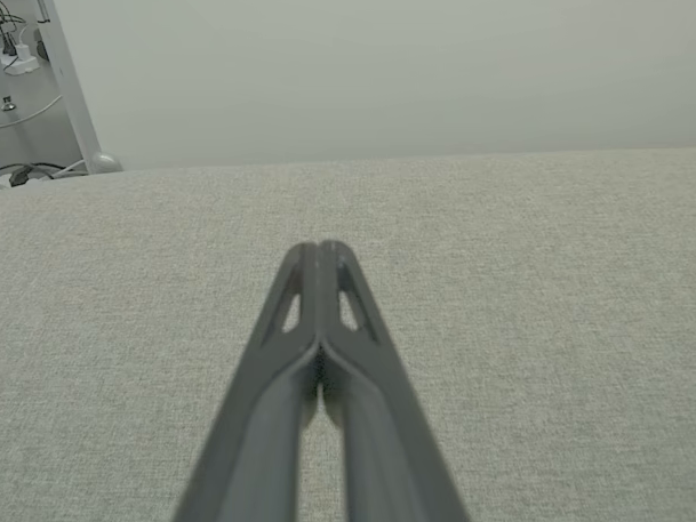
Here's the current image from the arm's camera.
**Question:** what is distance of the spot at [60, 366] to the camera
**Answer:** about 11.5 inches

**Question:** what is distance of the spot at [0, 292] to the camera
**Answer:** about 13.4 inches

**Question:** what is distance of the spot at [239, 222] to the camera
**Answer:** about 15.1 inches

